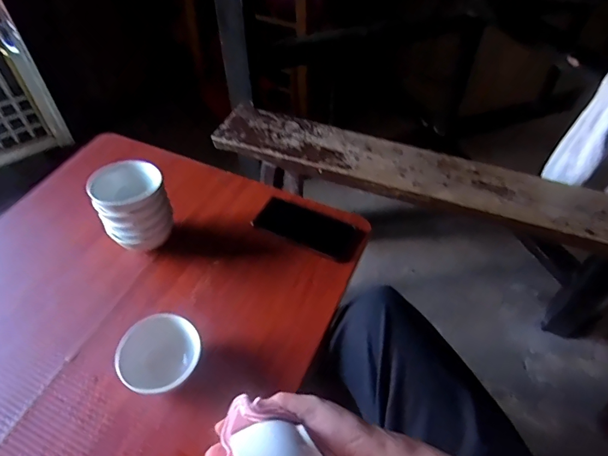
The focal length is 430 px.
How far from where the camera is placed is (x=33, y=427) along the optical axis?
51.0cm

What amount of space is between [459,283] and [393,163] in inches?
21.75

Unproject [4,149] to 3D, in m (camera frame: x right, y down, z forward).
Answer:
(-0.922, -0.241, 1.330)

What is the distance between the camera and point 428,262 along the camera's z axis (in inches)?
50.00

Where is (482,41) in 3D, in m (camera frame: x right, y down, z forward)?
(0.440, -0.461, 1.063)

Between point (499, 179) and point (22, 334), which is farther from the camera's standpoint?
point (499, 179)

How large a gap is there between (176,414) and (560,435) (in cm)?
89.4

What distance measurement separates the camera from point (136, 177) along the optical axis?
24.35 inches

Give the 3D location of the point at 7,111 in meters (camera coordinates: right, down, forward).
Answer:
(-0.878, -0.345, 1.278)

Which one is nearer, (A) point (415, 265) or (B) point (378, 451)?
(B) point (378, 451)

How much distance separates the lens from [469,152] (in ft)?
4.665

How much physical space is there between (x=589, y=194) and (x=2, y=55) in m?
1.471

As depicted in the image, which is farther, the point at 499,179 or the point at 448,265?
the point at 448,265

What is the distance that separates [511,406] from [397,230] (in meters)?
0.544

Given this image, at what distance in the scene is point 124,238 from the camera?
62.1cm

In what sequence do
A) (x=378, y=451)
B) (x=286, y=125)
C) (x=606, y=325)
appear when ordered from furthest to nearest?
(x=606, y=325) → (x=286, y=125) → (x=378, y=451)

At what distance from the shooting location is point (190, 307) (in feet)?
1.994

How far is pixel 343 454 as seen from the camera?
365 millimetres

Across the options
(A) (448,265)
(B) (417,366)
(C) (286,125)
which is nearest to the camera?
(B) (417,366)

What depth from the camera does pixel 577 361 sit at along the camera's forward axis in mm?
1108

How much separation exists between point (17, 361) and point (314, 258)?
1.389ft

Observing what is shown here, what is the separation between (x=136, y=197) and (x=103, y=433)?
0.300 meters

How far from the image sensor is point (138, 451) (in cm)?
50.3
